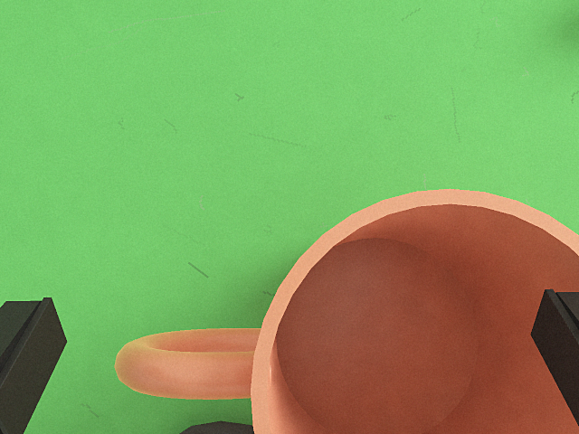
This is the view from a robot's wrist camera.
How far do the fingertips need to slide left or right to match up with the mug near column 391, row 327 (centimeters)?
right 3 centimeters

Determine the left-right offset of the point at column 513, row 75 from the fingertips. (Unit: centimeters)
right 8 centimeters

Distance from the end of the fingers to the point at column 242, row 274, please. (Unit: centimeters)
9 centimeters

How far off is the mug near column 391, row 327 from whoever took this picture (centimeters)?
18 centimeters

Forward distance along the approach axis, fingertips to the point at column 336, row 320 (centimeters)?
6 centimeters

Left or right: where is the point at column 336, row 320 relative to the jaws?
right

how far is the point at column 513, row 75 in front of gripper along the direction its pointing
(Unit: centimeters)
12 centimeters

